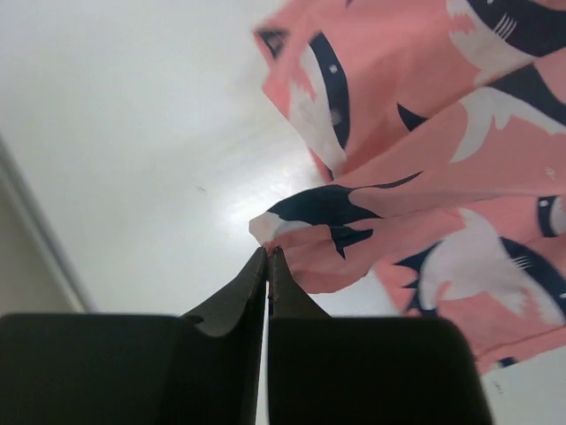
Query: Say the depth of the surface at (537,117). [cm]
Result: 22.1 cm
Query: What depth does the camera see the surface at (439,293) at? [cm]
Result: 26.3 cm
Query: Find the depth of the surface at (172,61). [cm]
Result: 28.0 cm
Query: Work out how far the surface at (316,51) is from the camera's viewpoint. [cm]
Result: 24.5 cm
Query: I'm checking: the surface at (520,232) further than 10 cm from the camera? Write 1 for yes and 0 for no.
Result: 1
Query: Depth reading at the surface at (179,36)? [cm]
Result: 27.6 cm
